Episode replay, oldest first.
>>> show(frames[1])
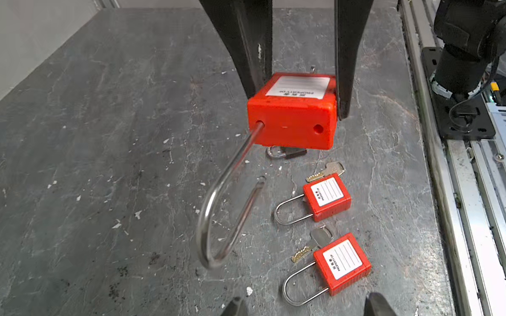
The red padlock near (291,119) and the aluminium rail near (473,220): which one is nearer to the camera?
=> the red padlock
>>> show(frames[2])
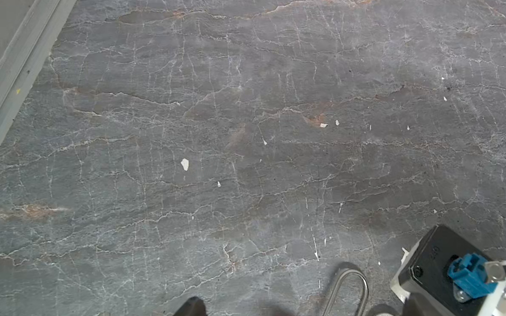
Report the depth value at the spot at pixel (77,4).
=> 327mm
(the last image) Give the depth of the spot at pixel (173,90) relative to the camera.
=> 289mm
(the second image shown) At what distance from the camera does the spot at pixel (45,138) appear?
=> 280mm
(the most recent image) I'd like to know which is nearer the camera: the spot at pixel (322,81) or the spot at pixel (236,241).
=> the spot at pixel (236,241)
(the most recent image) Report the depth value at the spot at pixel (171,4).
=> 323mm
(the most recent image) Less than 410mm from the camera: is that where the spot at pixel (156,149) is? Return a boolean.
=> true
